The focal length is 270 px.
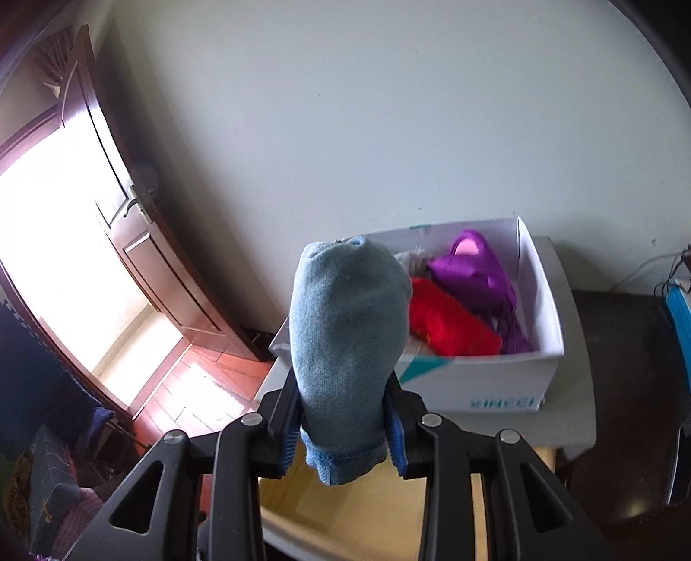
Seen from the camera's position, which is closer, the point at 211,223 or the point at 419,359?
the point at 419,359

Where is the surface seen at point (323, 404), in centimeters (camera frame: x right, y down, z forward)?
(-0.6, 3.8, 8.9)

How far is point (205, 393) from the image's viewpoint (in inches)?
48.45

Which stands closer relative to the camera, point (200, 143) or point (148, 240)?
point (200, 143)

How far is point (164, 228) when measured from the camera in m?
0.837

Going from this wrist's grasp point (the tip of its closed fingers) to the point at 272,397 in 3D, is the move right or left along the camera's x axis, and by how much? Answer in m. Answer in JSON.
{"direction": "left", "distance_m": 0.026}

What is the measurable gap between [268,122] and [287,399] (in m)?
0.630

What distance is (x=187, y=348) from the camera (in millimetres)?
1617

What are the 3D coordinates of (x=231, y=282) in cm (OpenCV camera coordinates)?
(-48.6, -6.5, 110.3)

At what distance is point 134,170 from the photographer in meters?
0.689

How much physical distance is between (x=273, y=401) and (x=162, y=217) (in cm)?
105.1

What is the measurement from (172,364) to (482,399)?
6.157 feet

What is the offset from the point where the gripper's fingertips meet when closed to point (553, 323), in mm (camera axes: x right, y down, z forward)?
(172, -15, 37)

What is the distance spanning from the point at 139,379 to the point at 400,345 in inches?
86.86

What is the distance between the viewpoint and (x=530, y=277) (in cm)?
24.6

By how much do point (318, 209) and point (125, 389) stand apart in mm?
2049

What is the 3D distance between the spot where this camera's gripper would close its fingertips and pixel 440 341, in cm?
15.0

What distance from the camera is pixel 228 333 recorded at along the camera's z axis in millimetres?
1196

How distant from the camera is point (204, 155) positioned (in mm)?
652

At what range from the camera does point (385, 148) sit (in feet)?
1.489

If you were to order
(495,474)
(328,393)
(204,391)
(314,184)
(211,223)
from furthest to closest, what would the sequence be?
(204,391)
(211,223)
(314,184)
(328,393)
(495,474)

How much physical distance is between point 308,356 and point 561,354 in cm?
18.0

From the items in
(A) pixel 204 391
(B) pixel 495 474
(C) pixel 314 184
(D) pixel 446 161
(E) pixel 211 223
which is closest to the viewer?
(B) pixel 495 474

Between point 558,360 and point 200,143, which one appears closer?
point 558,360

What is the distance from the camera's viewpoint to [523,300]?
0.286 meters

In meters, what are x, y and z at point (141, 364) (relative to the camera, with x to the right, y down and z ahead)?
(-1.612, 0.540, 1.652)

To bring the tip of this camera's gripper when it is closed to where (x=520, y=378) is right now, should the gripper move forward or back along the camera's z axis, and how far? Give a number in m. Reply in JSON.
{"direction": "forward", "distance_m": 0.050}
